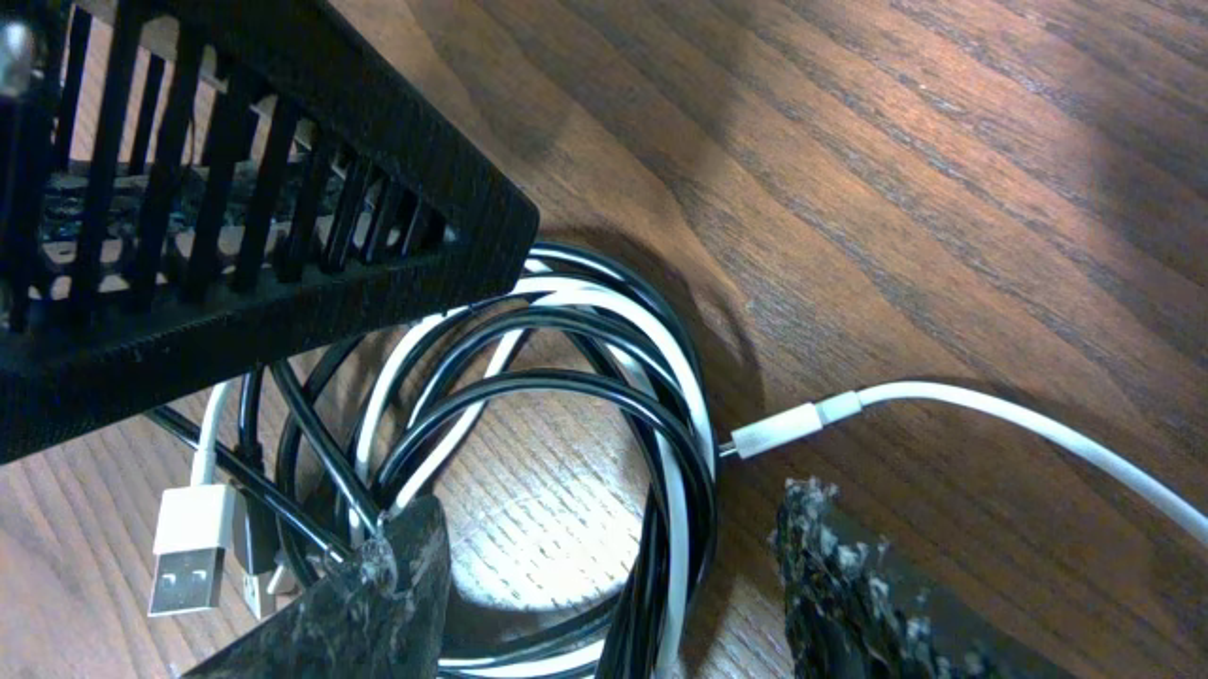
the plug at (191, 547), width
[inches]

0.6 inches.

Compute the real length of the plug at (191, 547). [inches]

1.0 inches.

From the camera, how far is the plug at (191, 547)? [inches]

5.3 inches.

